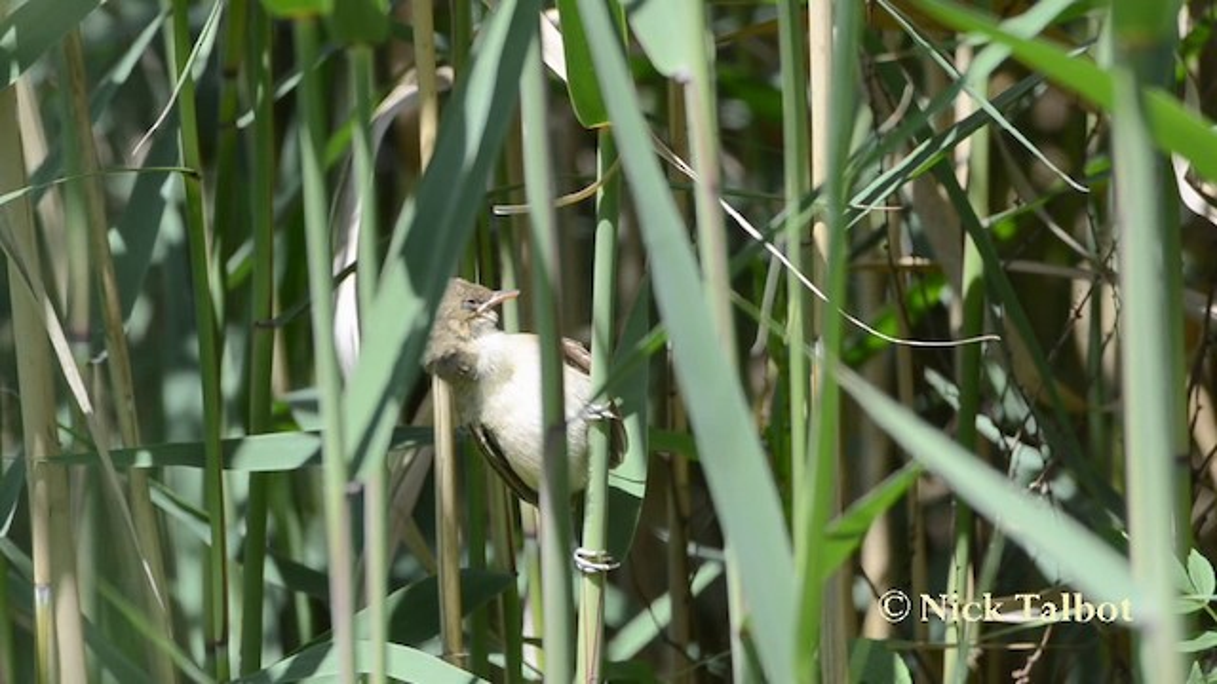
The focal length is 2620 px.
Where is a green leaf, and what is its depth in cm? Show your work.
Position in the image: (238, 451)
Opposite edges: (56, 462), (428, 439)
Size in the image = √((428 - 56)² + (462 - 439)²) = 373 px
Real size ≈ 12.7 cm
Distance = focal length × real size / size in the image = 2620 × 12.7 / 373 = 89.2 cm
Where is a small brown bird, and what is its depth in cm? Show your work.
Position in the image: (512, 388)
Opposite edges: (440, 301), (586, 483)
Size in the image = √((586 - 440)² + (483 - 301)²) = 233 px
Real size ≈ 8.8 cm
Distance = focal length × real size / size in the image = 2620 × 8.8 / 233 = 99.0 cm
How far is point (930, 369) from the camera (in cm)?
113.2
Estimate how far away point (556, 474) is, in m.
0.71
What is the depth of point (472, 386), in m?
1.00
